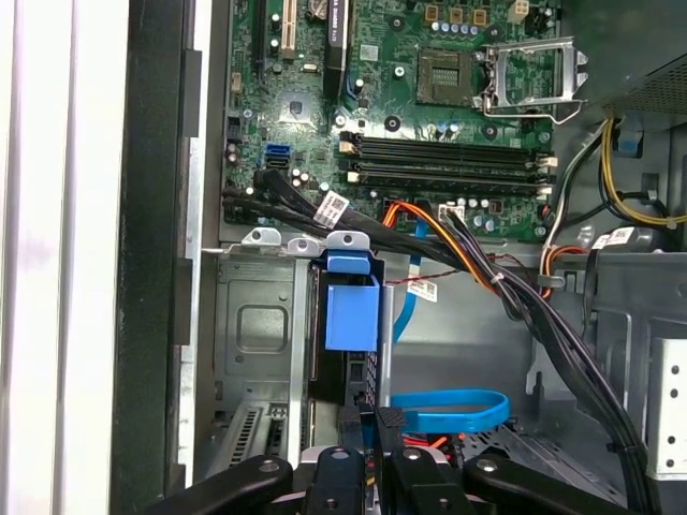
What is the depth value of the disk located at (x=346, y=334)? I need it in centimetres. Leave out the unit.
17.3
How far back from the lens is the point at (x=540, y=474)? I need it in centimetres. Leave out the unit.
9.8
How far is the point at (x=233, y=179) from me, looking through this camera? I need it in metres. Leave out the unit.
0.304
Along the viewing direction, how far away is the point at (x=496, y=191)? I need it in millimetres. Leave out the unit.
317
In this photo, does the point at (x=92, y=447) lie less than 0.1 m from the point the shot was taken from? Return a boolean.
false
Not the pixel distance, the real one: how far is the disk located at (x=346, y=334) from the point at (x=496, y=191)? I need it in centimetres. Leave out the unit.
20.2
